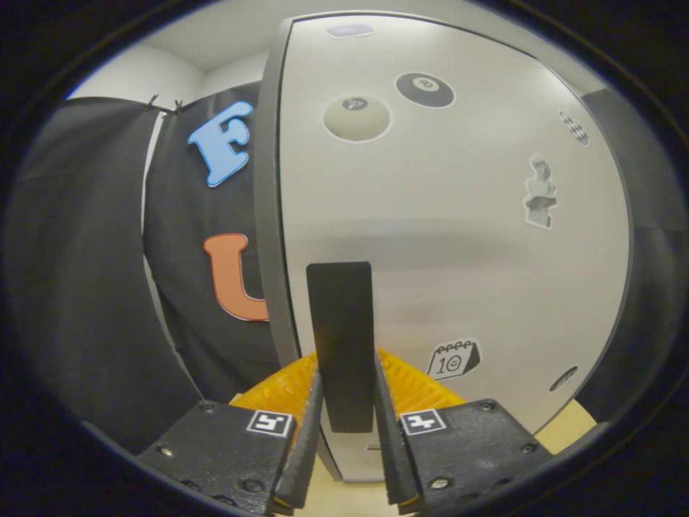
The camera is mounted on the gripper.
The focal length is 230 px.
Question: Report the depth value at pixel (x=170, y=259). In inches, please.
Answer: 24.5

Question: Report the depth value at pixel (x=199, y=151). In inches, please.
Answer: 24.9

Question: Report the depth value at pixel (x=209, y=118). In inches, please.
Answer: 24.2

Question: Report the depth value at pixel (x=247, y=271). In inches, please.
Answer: 24.9

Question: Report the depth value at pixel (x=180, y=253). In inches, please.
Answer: 24.7

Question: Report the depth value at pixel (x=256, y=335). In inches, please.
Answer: 24.8

